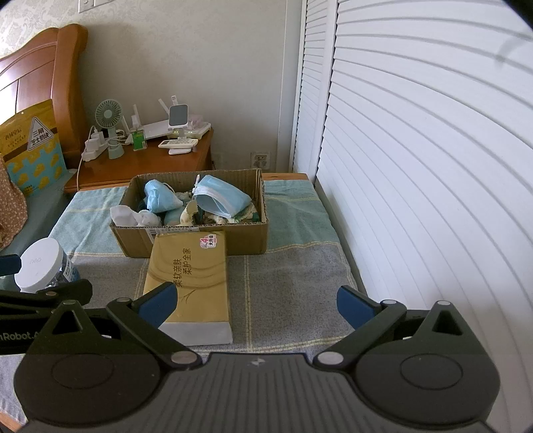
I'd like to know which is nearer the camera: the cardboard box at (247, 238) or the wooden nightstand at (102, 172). Should be the cardboard box.
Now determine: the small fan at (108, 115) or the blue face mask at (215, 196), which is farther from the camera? The small fan is farther.
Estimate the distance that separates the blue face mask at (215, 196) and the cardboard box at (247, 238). They're about 77mm apart.
